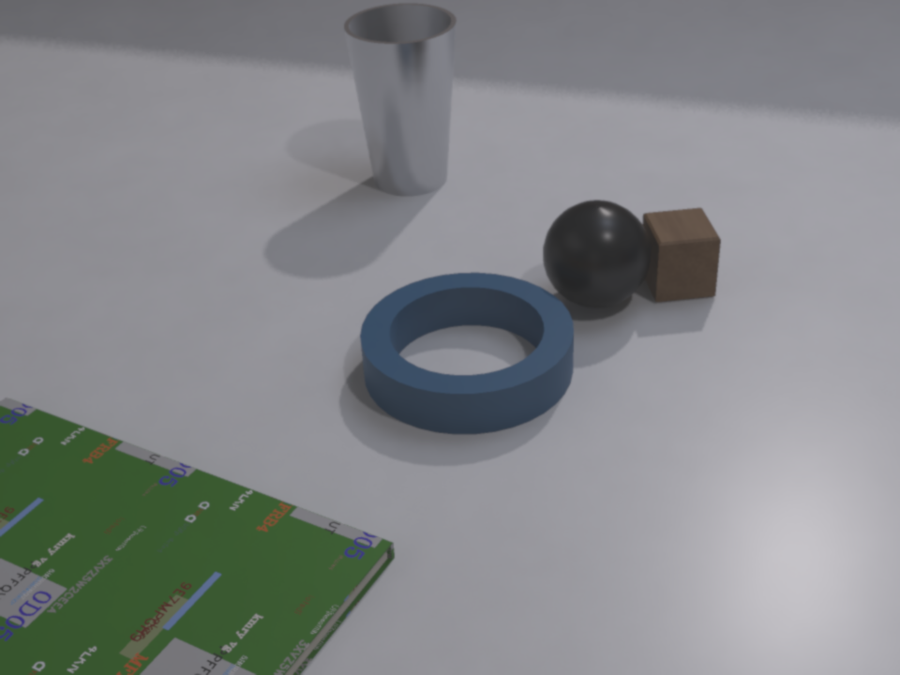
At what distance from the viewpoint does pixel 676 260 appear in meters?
0.638

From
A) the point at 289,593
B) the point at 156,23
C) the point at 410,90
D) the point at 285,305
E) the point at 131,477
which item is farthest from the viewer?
the point at 156,23

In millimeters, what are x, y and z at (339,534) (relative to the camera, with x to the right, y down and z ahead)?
(-46, 82, 504)

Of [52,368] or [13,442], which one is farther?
[52,368]

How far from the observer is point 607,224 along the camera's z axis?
0.617 meters

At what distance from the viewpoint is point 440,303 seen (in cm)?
63.2

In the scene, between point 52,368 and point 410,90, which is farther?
point 410,90

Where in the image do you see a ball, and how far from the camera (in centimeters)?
(596, 253), 61.4 centimeters

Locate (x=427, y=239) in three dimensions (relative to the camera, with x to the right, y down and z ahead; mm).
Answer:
(-13, -58, 719)

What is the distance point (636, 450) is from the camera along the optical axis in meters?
0.555

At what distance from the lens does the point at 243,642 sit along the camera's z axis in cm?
45.9

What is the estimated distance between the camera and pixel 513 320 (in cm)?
63.1

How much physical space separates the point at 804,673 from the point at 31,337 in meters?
0.426

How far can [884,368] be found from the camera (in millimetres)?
597

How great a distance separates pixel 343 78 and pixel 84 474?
1.530 ft

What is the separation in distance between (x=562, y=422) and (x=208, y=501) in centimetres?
16.7

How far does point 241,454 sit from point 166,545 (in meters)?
0.072

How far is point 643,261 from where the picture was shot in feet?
2.052
